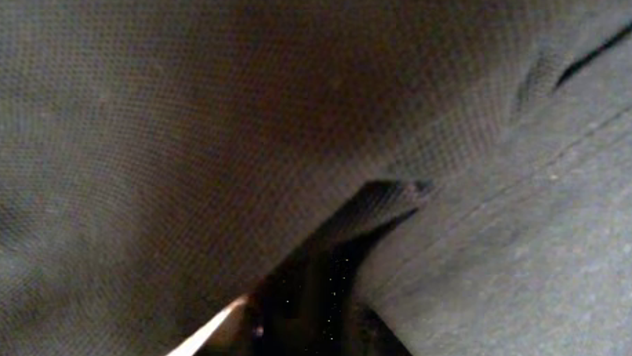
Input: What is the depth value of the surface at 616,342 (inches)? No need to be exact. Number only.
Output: 4
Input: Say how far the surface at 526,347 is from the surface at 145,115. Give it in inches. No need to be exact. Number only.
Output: 4
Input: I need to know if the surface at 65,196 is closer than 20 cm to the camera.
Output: Yes
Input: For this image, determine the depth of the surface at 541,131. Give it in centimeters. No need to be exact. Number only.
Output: 9
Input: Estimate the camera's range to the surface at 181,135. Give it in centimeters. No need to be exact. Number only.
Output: 7
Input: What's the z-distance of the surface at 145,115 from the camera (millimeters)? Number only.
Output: 69
